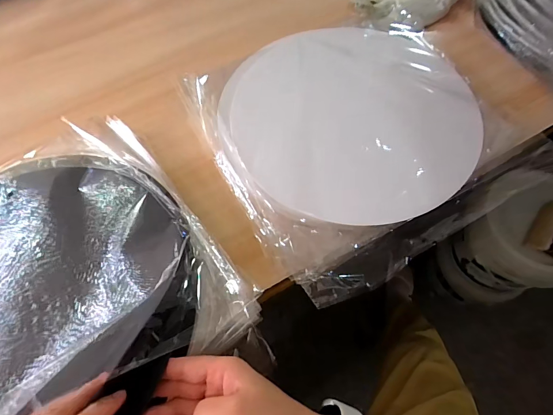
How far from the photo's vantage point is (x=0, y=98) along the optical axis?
50.4cm

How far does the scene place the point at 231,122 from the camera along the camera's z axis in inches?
16.81

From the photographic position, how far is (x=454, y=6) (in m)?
0.544

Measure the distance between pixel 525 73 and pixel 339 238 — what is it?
1.230 feet

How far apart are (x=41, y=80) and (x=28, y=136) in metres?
0.104

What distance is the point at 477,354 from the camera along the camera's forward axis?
1016 millimetres

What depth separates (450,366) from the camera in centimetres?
63.3

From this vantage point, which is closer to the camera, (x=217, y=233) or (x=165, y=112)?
(x=217, y=233)

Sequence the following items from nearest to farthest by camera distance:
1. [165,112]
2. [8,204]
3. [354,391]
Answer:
[8,204], [165,112], [354,391]

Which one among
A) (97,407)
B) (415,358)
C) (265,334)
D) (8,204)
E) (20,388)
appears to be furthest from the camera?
(265,334)

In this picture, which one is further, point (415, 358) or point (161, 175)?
point (415, 358)

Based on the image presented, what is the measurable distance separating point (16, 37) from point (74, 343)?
0.524 metres

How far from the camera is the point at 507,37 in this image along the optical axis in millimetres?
484

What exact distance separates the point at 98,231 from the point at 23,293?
81 mm

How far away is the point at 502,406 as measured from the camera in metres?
0.950

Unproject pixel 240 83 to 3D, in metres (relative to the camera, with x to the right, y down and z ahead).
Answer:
(-0.046, -0.162, 0.451)

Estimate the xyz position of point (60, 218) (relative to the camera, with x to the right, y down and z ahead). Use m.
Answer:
(-0.216, 0.011, 0.355)

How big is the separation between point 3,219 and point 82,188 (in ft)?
0.253

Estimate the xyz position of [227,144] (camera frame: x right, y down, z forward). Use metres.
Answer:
(-0.058, -0.075, 0.413)

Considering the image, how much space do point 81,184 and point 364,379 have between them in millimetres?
886

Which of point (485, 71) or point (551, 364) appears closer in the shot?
point (485, 71)

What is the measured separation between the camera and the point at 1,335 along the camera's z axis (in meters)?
0.310

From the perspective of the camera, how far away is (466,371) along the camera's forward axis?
104.5 cm
